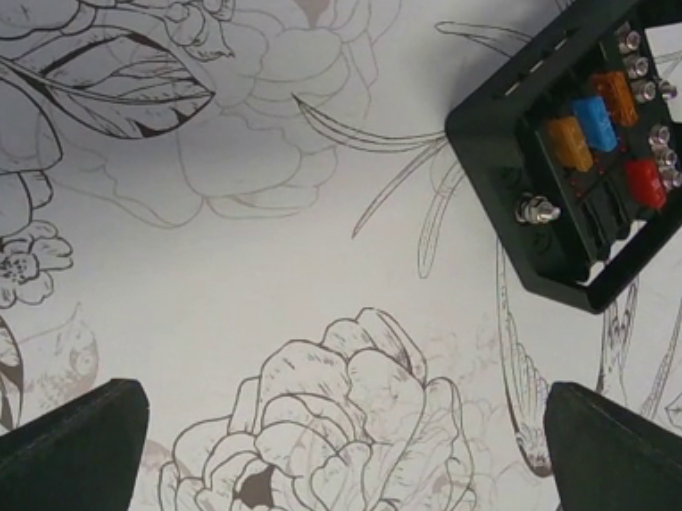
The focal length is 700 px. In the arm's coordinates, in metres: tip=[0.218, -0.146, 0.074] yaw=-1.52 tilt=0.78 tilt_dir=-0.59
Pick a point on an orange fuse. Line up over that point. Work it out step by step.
Orange fuse: pixel (611, 84)
Where the gripper would land: (205, 314)
Gap right in the picture ≈ 0.131 m
Gap up in the picture ≈ 0.066 m
Picture right, in the arm's axes = (cos(yaw), sin(yaw)) = (cos(-1.52), sin(-1.52)) = (0.051, -0.999)
Picture up, in the arm's axes = (-sin(yaw), cos(yaw)) = (0.999, 0.051)
Move = gap right × picture right + gap up × picture up = 0.131 × (0.051, -0.999) + 0.066 × (0.999, 0.051) = (0.073, -0.128) m
New position = tip + move = (0.218, -0.146) + (0.073, -0.128) = (0.291, -0.274) m
Distance to move = √(0.073² + (-0.128)²) = 0.147 m
Lined up to begin with (within 0.02 m)? 0.147 ≥ 0.02, so no
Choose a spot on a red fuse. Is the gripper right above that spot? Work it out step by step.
Red fuse: pixel (647, 190)
Where the gripper would land: (205, 314)
Gap right in the picture ≈ 0.156 m
Gap up in the picture ≈ 0.031 m
Picture right, in the arm's axes = (cos(yaw), sin(yaw)) = (cos(-1.52), sin(-1.52)) = (0.051, -0.999)
Picture up, in the arm's axes = (-sin(yaw), cos(yaw)) = (0.999, 0.051)
Move = gap right × picture right + gap up × picture up = 0.156 × (0.051, -0.999) + 0.031 × (0.999, 0.051) = (0.039, -0.154) m
New position = tip + move = (0.218, -0.146) + (0.039, -0.154) = (0.257, -0.300) m
Distance to move = √(0.039² + (-0.154)²) = 0.159 m
Lined up (within 0.02 m)? 0.159 ≥ 0.02, so no
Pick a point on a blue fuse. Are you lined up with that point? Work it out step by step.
Blue fuse: pixel (591, 115)
Where the gripper would land: (205, 314)
Gap right in the picture ≈ 0.121 m
Gap up in the picture ≈ 0.057 m
Picture right, in the arm's axes = (cos(yaw), sin(yaw)) = (cos(-1.52), sin(-1.52)) = (0.051, -0.999)
Picture up, in the arm's axes = (-sin(yaw), cos(yaw)) = (0.999, 0.051)
Move = gap right × picture right + gap up × picture up = 0.121 × (0.051, -0.999) + 0.057 × (0.999, 0.051) = (0.063, -0.118) m
New position = tip + move = (0.218, -0.146) + (0.063, -0.118) = (0.281, -0.264) m
Distance to move = √(0.063² + (-0.118)²) = 0.134 m
Lined up (within 0.02 m)? 0.134 ≥ 0.02, so no
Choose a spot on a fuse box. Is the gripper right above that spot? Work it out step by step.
Fuse box: pixel (584, 168)
Where the gripper would land: (205, 314)
Gap right in the picture ≈ 0.119 m
Gap up in the picture ≈ 0.040 m
Picture right, in the arm's axes = (cos(yaw), sin(yaw)) = (cos(-1.52), sin(-1.52)) = (0.051, -0.999)
Picture up, in the arm's axes = (-sin(yaw), cos(yaw)) = (0.999, 0.051)
Move = gap right × picture right + gap up × picture up = 0.119 × (0.051, -0.999) + 0.040 × (0.999, 0.051) = (0.046, -0.117) m
New position = tip + move = (0.218, -0.146) + (0.046, -0.117) = (0.264, -0.263) m
Distance to move = √(0.046² + (-0.117)²) = 0.126 m
Lined up (within 0.02 m)? 0.126 ≥ 0.02, so no
